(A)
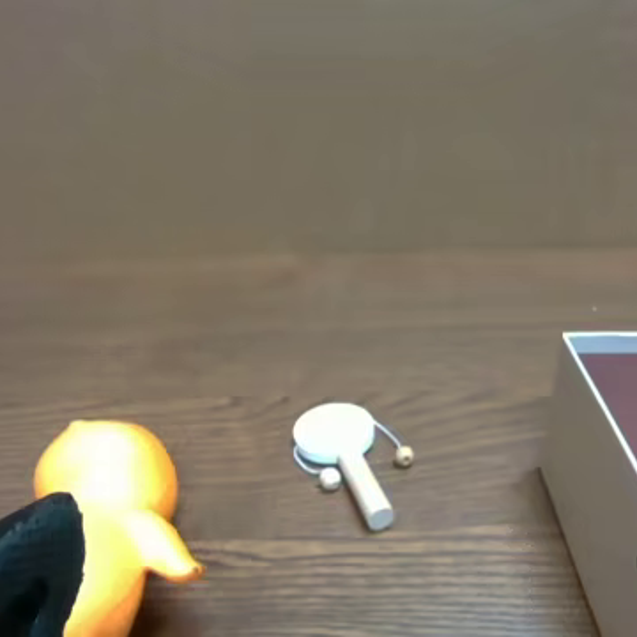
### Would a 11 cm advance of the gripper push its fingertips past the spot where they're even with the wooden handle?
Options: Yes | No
No

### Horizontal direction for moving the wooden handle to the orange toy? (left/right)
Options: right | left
left

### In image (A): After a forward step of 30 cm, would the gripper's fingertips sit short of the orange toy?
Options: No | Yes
No

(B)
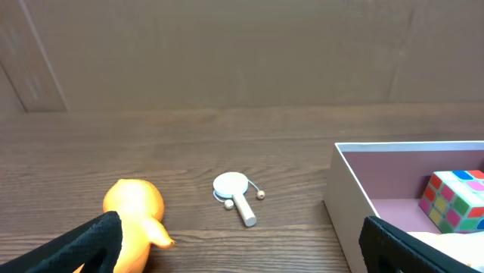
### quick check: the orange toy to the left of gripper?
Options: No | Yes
Yes

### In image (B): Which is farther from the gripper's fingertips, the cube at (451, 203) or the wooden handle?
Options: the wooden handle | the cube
the cube

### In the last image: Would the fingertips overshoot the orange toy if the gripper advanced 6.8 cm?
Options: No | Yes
No

